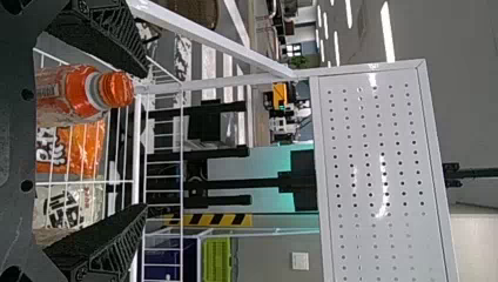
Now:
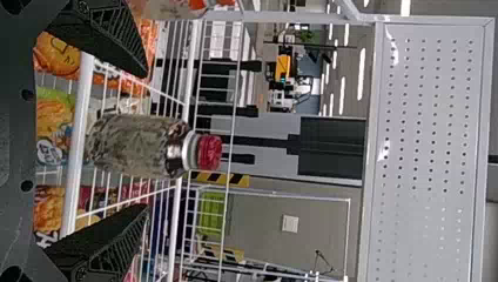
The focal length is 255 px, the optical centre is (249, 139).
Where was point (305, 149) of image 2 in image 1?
[297, 186]
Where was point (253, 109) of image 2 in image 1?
[243, 149]
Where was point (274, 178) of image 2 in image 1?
[277, 213]
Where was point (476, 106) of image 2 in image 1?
[424, 150]
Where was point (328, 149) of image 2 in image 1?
hidden
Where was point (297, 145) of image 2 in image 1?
[288, 182]
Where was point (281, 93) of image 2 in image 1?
[282, 120]
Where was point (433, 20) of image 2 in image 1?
[366, 68]
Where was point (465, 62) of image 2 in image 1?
[405, 106]
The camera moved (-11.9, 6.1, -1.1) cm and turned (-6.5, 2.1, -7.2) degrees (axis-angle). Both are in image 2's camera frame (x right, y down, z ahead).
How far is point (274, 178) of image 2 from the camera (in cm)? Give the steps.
Same point in image 1: (277, 213)
Lens distortion: small
Without the rotation = (277, 213) rotated by (6.5, -2.1, 7.2) degrees = (260, 185)
Disparity in x = 260 - 274 = -14 px
Pixels from centre = 260 - 249 = 11 px
Depth = (focal length · move right - pixels from centre · move ahead) / disparity = (255 · (-11.9) - 11 · (-1.1)) / (-14) = (-3034.5 - (-12.1)) / (-14) = -3022.4 / (-14) = 215.9 cm
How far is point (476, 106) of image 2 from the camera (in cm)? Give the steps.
Same point in image 1: (424, 150)
Lens distortion: small
Without the rotation = (424, 150) rotated by (6.5, -2.1, 7.2) degrees = (409, 142)
Disparity in x = 409 - 476 = -67 px
Pixels from centre = 409 - 249 = 160 px
Depth = (focal length · move right - pixels from centre · move ahead) / disparity = (255 · (-11.9) - 160 · (-1.1)) / (-67) = (-3034.5 - (-176)) / (-67) = -2858.5 / (-67) = 42.7 cm
